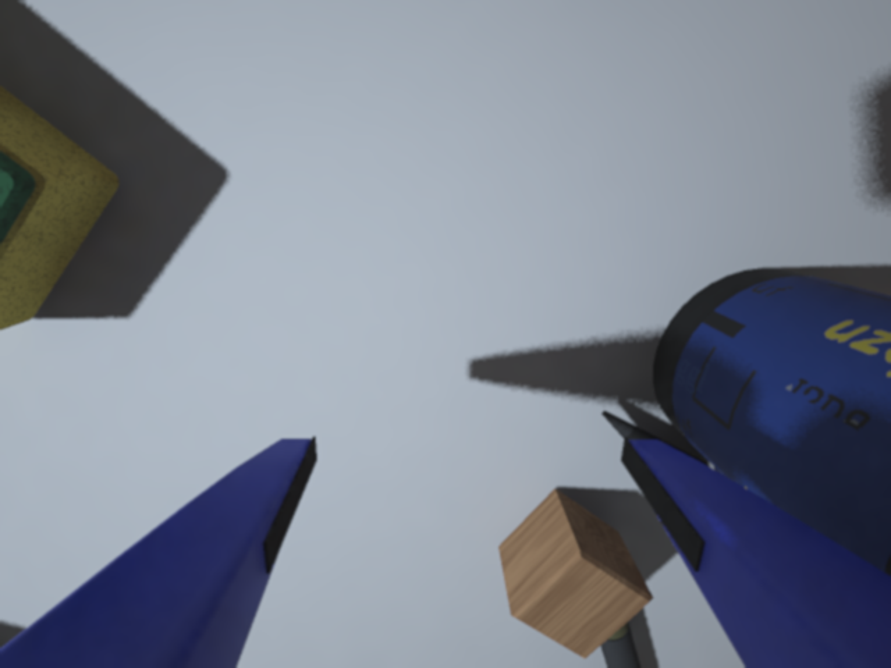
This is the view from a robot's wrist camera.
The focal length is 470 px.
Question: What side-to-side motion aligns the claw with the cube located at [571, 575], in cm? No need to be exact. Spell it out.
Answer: Right by three centimetres.

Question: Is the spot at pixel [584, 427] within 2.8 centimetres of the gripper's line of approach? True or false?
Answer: False.

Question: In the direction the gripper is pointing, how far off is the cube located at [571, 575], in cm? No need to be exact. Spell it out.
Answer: Two centimetres.

